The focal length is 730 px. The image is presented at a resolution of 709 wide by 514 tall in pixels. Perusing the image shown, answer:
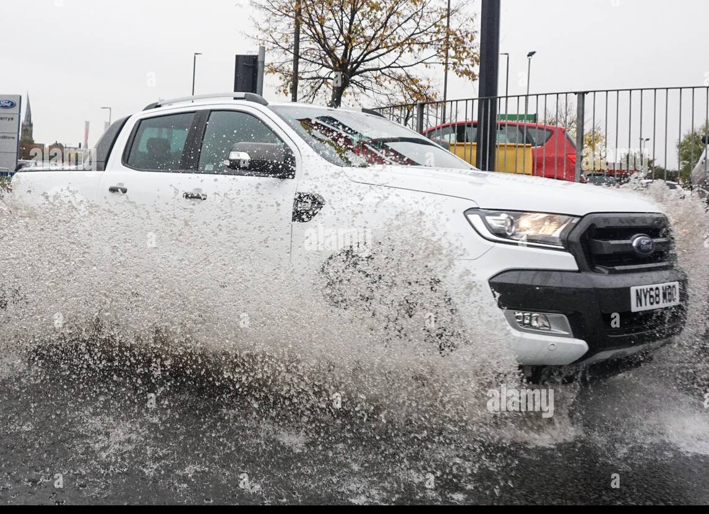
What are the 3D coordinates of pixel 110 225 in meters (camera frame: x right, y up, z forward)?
(-1.65, 0.21, 4.86)

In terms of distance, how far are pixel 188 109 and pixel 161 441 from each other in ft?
8.75

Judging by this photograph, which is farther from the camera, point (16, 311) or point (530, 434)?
point (16, 311)

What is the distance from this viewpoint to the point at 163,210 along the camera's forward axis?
15.3 feet

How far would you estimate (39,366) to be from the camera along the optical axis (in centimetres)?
474

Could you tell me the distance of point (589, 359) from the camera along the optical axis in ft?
11.1

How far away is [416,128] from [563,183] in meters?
6.70

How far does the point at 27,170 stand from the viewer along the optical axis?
586 centimetres

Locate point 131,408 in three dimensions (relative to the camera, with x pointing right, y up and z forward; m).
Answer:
(-1.19, -0.81, 3.84)

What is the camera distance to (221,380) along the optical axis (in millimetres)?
4458

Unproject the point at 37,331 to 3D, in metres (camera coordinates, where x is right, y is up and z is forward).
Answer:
(-2.10, -0.49, 4.76)

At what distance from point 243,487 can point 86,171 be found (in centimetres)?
346

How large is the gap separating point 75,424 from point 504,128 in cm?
718

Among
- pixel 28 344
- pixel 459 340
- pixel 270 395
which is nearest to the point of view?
pixel 459 340

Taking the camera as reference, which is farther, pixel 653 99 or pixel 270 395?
pixel 653 99

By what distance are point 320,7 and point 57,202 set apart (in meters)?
13.8

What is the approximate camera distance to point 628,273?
11.7 feet

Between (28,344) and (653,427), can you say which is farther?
(28,344)

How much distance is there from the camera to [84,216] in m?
5.00

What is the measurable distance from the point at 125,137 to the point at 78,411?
2.47m

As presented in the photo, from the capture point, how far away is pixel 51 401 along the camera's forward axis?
3.94m
